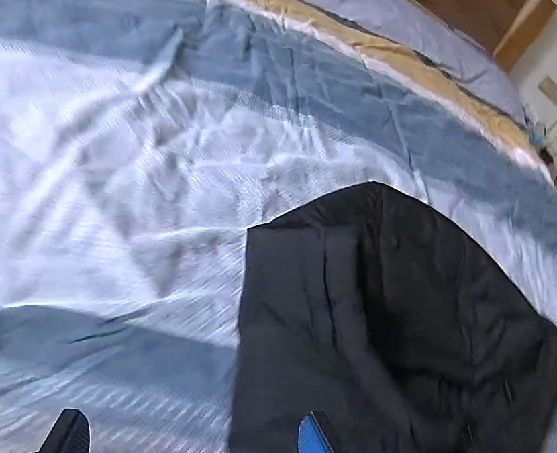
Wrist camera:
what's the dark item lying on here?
It's on a wrinkled cloth with wide white and blue-grey stripes, which looks like bedding.
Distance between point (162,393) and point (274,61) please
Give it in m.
I'd say 0.513 meters.
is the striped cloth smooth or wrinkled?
It's wrinkled, with creases across it.
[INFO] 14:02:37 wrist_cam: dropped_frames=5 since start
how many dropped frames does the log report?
The log reports 5 dropped frames.
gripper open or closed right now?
It's open, with the two fingertips apart at the bottom edge.
